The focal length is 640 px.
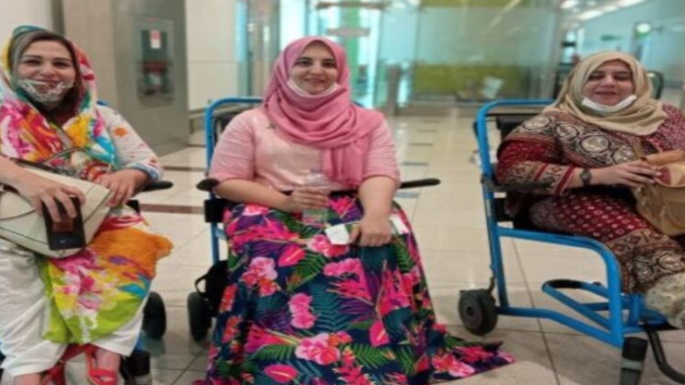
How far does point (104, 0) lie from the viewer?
5.43m

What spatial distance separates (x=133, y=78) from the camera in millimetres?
5915

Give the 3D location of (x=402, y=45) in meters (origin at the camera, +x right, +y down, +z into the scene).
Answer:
(1.17, -2.90, 12.94)

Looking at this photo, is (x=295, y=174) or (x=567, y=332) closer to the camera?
(x=295, y=174)

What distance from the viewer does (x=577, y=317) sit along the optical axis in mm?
2684

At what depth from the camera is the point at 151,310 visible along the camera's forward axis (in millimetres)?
2294

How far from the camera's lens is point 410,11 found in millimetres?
12824

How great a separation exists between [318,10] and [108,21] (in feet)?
22.8

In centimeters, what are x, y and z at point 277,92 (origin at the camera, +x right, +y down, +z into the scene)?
(-22, -33, 214)

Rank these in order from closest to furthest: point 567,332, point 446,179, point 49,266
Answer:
1. point 49,266
2. point 567,332
3. point 446,179

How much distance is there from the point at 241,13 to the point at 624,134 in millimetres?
7976

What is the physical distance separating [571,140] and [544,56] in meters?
10.8

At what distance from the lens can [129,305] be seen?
5.58 ft

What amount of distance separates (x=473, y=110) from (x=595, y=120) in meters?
10.5

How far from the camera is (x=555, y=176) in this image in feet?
6.94

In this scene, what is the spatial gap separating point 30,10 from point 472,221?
3.78 m

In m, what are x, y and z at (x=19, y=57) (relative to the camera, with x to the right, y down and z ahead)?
(-0.93, -0.39, 1.81)

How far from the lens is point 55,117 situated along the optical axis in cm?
193

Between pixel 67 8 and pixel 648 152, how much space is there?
4781 mm

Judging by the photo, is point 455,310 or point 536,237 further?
point 455,310

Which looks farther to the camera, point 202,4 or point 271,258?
point 202,4

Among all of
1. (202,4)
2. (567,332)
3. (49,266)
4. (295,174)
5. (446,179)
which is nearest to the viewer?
(49,266)

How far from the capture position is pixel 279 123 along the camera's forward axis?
210cm
